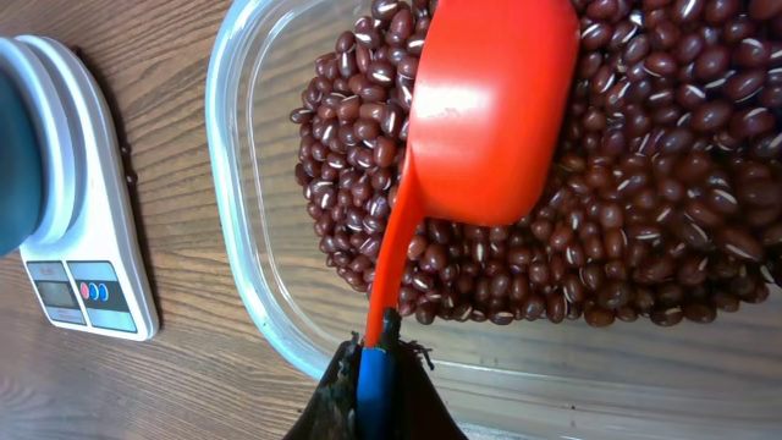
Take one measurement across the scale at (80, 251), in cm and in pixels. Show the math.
Real size: about 21.3 cm
Edges: (32, 36), (100, 334)
Size in pixels = sqrt((100 - 32)^2 + (334 - 36)^2) = 306 px
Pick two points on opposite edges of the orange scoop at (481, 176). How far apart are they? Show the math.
Real size: about 3.4 cm
Edges: (406, 159), (540, 190)
Size in pixels = sqrt((540 - 406)^2 + (190 - 159)^2) = 138 px
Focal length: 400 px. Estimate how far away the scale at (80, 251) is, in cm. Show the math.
Distance from the camera = focal length * real size / size in pixels = 400 * 21.3 / 306 = 27.8 cm
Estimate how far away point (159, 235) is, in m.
0.27
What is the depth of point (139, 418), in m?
0.33
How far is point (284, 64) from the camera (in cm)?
19.6
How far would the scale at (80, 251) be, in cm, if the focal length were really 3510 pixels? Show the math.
Distance from the camera = focal length * real size / size in pixels = 3510 * 21.3 / 306 = 244.3 cm
